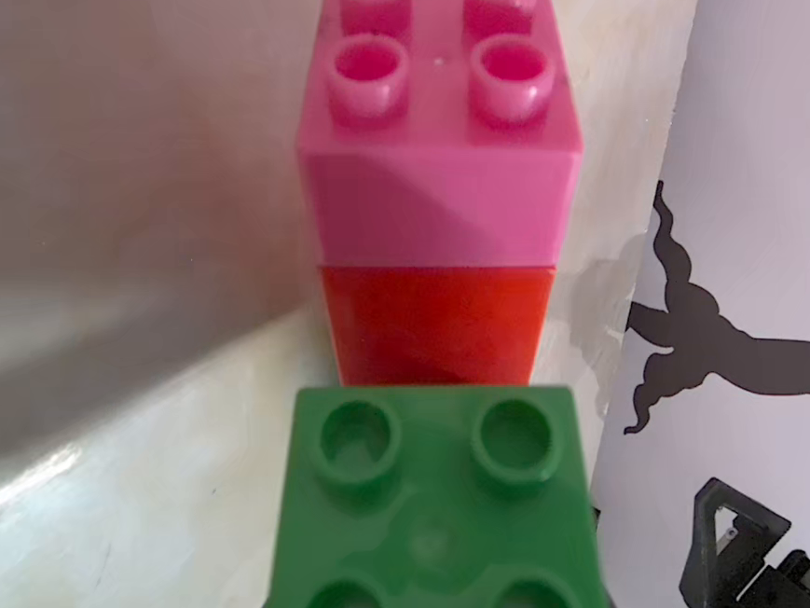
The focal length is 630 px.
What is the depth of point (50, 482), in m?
0.094
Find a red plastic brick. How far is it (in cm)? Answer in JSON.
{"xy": [420, 324], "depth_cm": 8.9}
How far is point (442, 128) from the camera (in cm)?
7.0
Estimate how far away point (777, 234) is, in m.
0.561
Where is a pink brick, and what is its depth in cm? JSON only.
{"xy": [439, 126], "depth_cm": 7.0}
